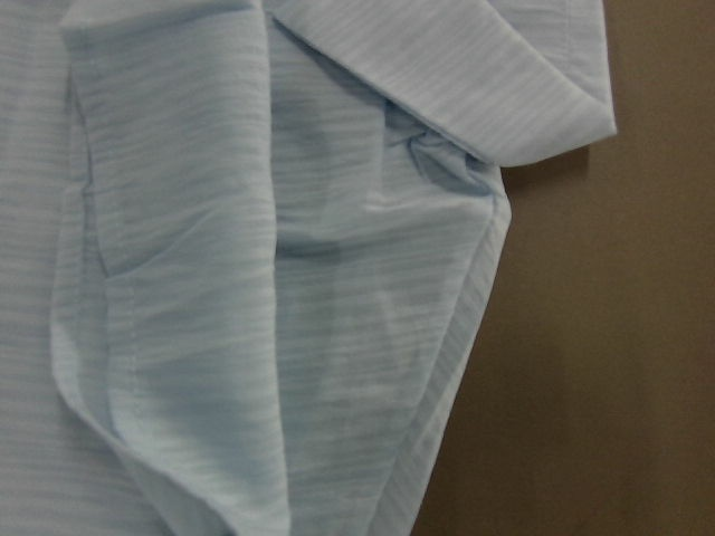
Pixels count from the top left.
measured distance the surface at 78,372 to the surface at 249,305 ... 5.8 centimeters.
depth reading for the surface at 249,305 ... 15.0 centimeters.
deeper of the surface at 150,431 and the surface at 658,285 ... The surface at 658,285.
